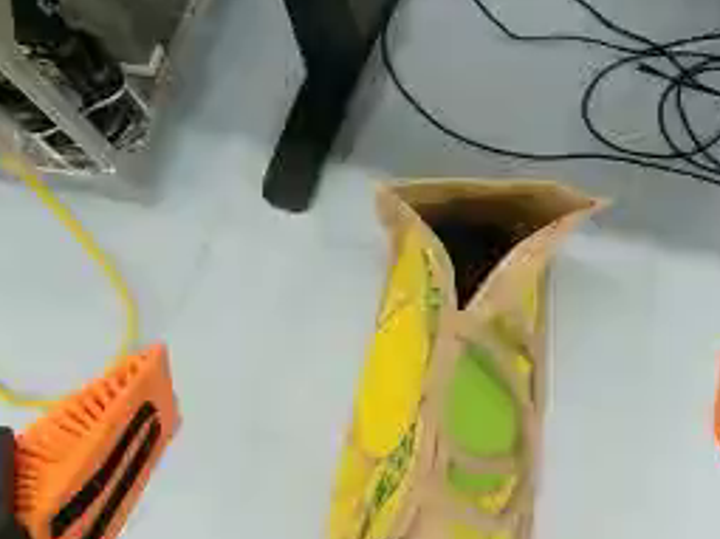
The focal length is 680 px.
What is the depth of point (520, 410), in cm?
71.4
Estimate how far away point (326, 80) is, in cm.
92.1
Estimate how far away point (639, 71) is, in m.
1.012
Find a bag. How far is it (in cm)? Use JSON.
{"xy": [430, 520], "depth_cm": 53.2}
